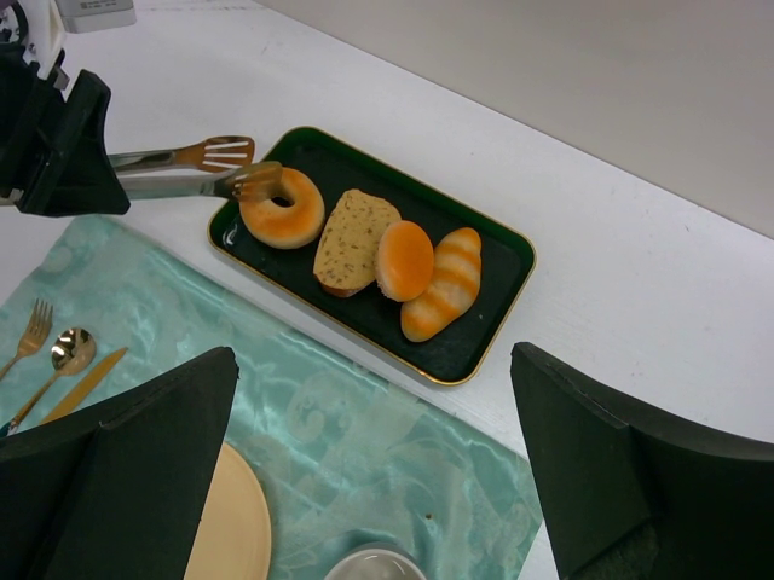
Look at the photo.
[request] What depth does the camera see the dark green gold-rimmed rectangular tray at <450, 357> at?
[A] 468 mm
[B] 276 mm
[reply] A
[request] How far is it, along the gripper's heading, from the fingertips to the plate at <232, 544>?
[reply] 14 mm
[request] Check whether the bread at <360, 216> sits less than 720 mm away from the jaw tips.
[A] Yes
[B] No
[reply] A
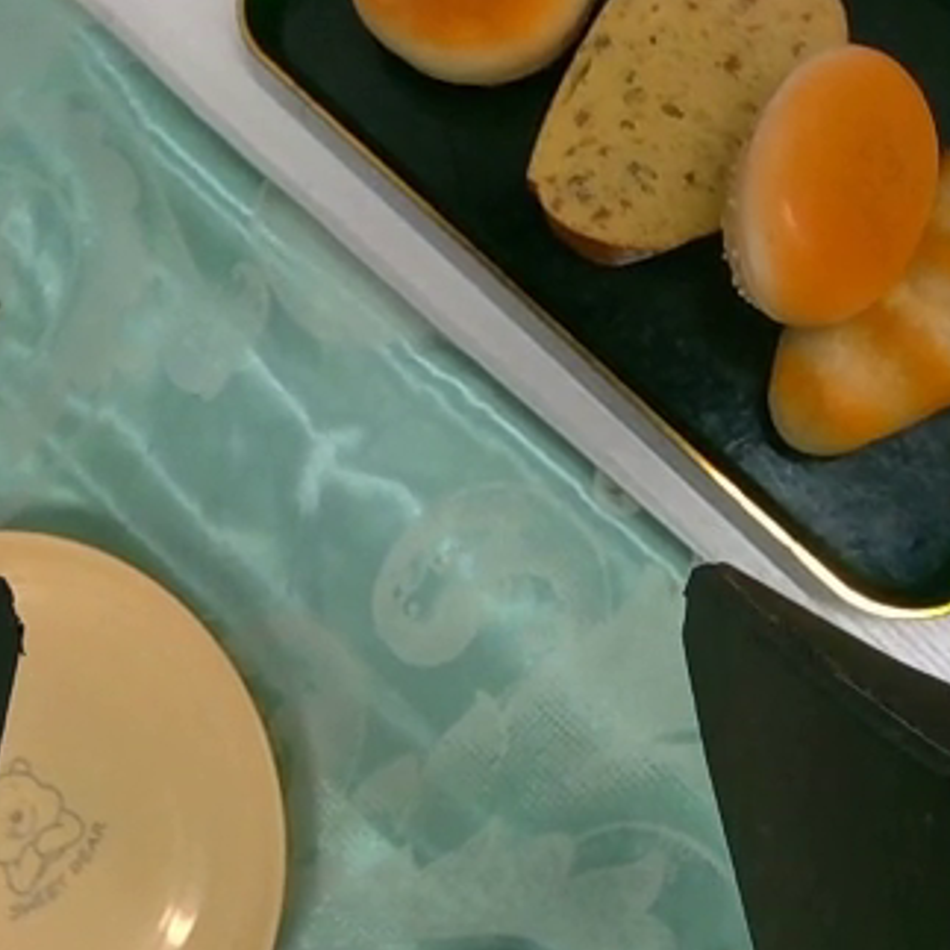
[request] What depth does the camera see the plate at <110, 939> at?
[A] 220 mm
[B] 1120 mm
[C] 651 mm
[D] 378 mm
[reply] D
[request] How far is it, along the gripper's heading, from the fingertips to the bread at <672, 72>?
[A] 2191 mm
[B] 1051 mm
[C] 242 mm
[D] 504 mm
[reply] C
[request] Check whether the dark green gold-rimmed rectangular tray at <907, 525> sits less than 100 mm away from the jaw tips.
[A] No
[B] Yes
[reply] A
